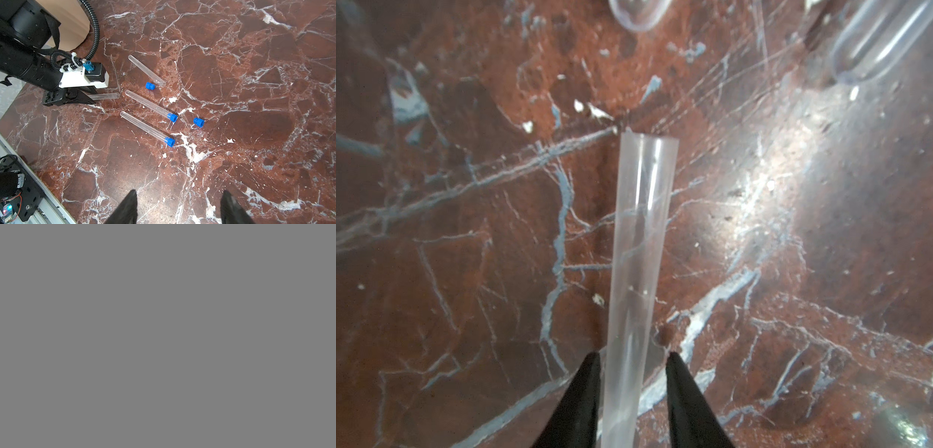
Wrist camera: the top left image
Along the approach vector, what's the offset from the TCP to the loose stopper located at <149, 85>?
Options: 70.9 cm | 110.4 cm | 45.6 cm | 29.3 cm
29.3 cm
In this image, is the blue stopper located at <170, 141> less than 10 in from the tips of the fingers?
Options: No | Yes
Yes
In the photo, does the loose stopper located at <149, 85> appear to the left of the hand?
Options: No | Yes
Yes
